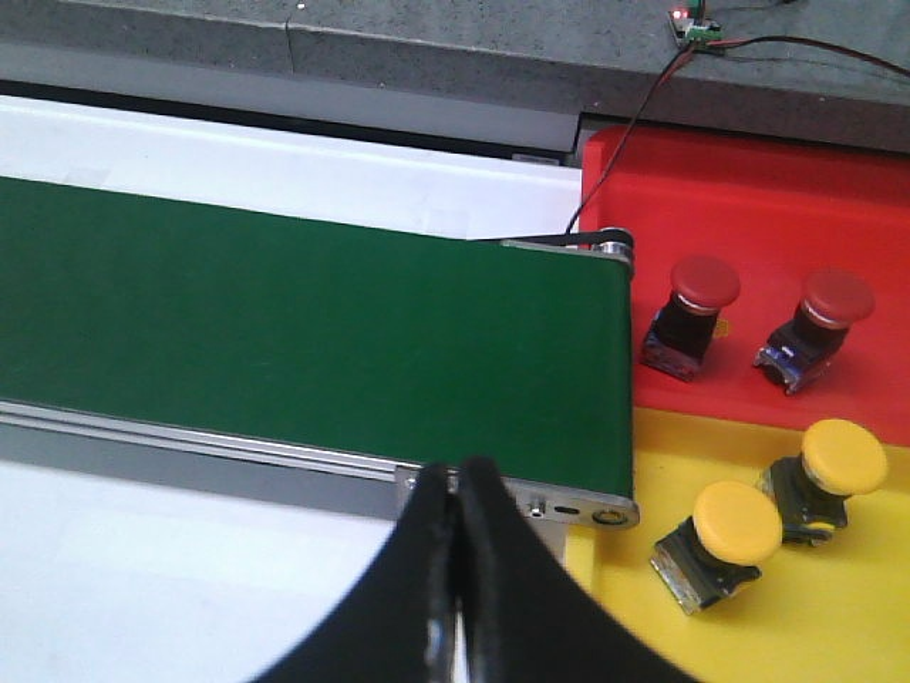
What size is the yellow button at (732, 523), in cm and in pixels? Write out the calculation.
True size ≈ 3.7 cm
Edge pixels: (694, 523), (781, 523)
Size in pixels = 781 − 694 = 87 px
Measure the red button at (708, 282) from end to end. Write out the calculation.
True size ≈ 3.7 cm
Edge pixels: (674, 265), (736, 296)
Size in pixels = √((736 − 674)² + (296 − 265)²) = 69 px
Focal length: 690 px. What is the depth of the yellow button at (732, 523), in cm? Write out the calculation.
Distance = focal length × true size ÷ size in pixels = 690 × 3.7 ÷ 87 = 29.3 cm
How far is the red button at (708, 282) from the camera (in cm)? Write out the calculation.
Distance = focal length × true size ÷ size in pixels = 690 × 3.7 ÷ 69 = 37.0 cm
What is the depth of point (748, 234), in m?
0.521
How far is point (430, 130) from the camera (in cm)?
57.5
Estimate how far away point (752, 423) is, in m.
0.384
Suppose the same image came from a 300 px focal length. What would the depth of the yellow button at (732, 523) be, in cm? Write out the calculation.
Distance = focal length × true size ÷ size in pixels = 300 × 3.7 ÷ 87 = 12.8 cm
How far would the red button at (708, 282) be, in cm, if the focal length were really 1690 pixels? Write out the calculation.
Distance = focal length × true size ÷ size in pixels = 1690 × 3.7 ÷ 69 = 90.6 cm
